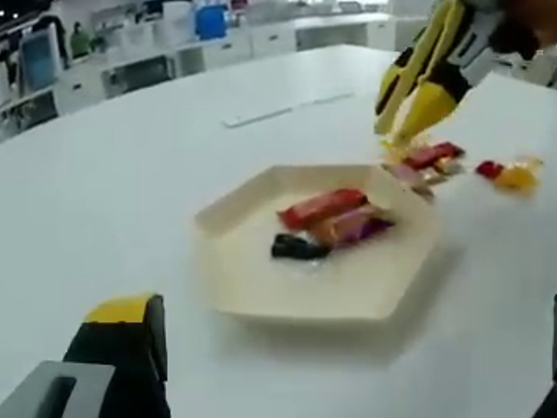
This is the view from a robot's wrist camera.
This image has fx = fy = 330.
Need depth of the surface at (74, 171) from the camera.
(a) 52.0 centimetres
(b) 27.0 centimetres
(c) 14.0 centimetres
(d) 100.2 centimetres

(a) 52.0 centimetres

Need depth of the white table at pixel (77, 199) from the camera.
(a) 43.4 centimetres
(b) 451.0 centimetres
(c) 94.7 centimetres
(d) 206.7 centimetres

(a) 43.4 centimetres

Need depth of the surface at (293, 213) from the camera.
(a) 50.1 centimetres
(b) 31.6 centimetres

(b) 31.6 centimetres

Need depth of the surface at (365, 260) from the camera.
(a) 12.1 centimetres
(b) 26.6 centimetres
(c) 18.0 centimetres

(b) 26.6 centimetres

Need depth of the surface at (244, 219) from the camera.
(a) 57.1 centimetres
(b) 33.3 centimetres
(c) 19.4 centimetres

(b) 33.3 centimetres

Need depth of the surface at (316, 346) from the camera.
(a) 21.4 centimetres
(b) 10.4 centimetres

(a) 21.4 centimetres

